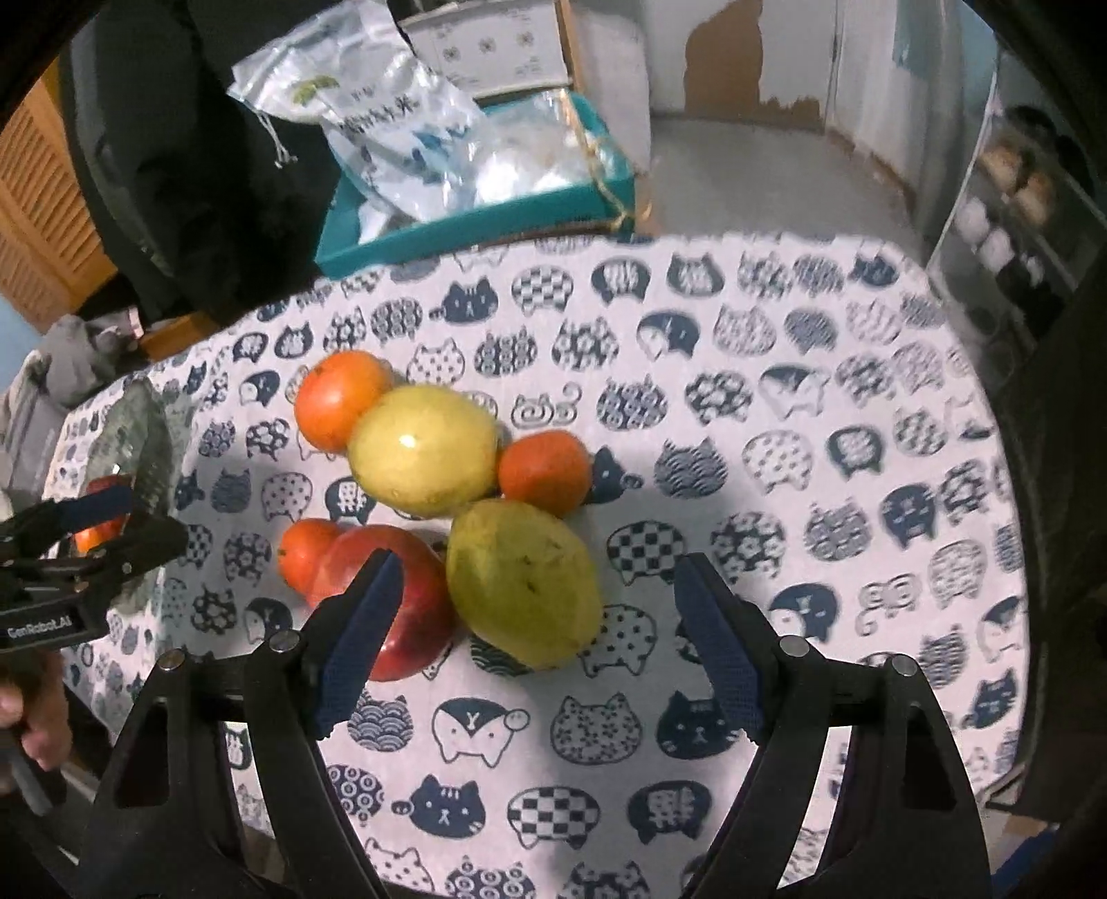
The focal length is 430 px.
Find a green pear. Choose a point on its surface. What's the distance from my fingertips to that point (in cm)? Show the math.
Where the fingertips would meet: at (538, 565), depth ≈ 12.9 cm
Green pear: at (523, 585), depth ≈ 15.3 cm
Forward = object depth − fingertip depth = 15.3 − 12.9 = 2.4 cm
Right of the fingertips ≈ -0.6 cm
Down from the fingertips ≈ 1.5 cm
Distance = √(forward² + right² + down²) = √(2.4² + (-0.6)² + 1.5²) = 2.9 cm
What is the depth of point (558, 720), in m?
0.170
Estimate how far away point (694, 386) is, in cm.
24.0
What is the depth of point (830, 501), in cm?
19.2
